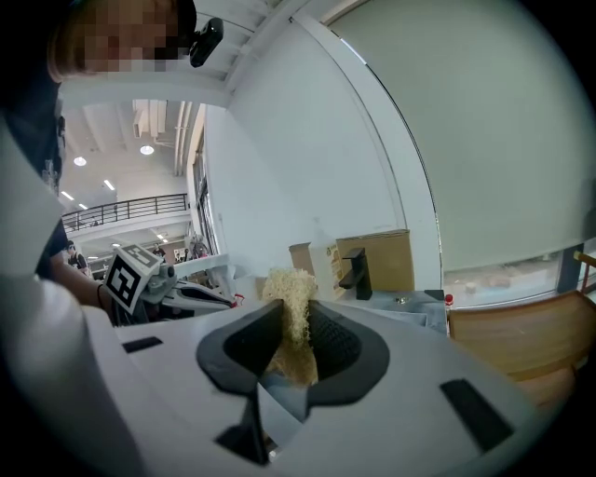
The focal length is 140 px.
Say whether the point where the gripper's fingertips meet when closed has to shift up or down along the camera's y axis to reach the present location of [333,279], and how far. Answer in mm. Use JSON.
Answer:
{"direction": "down", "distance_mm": 106}

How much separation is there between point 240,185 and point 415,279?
1366mm

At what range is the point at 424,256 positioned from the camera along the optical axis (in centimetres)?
36.0

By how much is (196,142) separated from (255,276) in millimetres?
4407

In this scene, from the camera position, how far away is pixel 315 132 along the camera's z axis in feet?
1.962

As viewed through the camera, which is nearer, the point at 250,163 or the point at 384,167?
the point at 384,167

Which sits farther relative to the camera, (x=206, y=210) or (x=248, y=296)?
(x=206, y=210)

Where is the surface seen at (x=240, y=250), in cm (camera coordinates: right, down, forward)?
(-59.8, 17.0, 139.8)

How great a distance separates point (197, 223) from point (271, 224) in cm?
454.7

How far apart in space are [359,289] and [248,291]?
102.3cm

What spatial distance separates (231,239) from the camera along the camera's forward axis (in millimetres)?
1543

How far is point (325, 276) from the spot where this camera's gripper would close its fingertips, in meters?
0.395

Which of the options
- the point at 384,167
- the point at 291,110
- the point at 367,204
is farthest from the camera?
the point at 291,110

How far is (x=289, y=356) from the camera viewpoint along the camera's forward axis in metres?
0.099

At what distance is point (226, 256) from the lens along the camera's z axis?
48.10 inches

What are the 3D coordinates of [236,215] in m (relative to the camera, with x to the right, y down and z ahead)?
(-0.631, -0.184, 1.355)

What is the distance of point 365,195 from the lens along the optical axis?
19.61 inches

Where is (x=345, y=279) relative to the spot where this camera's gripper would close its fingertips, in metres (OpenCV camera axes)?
(0.143, 0.078, 0.279)

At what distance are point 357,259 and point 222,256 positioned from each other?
1.168m

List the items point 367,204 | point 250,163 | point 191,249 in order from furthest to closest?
point 191,249
point 250,163
point 367,204

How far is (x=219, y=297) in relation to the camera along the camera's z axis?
205mm

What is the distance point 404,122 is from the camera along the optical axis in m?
0.352

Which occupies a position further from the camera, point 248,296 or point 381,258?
point 248,296

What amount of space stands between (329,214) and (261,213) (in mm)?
579

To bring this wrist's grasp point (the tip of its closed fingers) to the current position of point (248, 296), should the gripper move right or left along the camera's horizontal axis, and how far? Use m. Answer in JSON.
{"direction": "left", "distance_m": 0.435}

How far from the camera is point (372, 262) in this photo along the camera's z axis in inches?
18.93

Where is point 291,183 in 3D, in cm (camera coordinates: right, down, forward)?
(-4.0, -28.1, 76.7)
